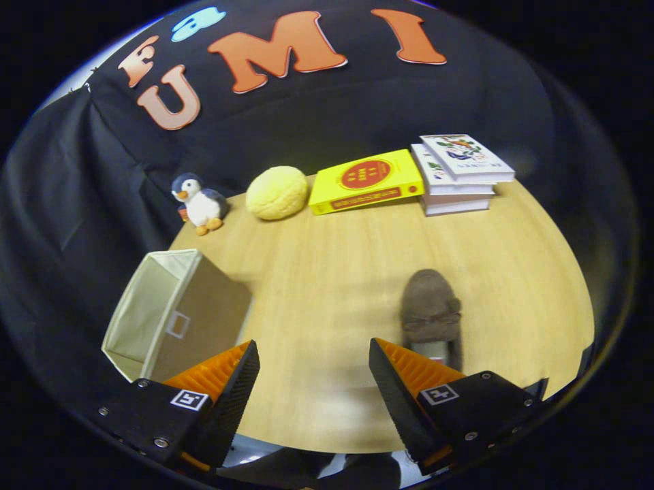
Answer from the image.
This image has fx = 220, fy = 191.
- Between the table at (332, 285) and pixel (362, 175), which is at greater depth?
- Pixel (362, 175)
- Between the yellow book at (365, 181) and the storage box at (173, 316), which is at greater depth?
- The yellow book
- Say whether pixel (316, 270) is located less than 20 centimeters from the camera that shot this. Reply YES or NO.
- NO
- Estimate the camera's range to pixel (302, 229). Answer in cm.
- Roughly 52.4 centimeters
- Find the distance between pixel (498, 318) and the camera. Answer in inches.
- Roughly 10.1 inches
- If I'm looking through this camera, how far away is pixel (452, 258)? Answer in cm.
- Roughly 36.0 centimeters
